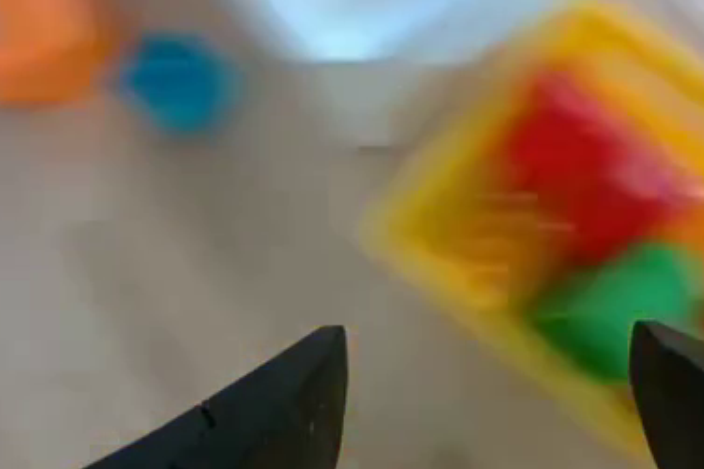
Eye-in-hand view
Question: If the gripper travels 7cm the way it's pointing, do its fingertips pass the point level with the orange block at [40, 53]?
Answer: No.

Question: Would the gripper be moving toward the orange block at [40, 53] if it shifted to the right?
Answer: No.

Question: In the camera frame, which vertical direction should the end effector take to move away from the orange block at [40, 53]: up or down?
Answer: Down.

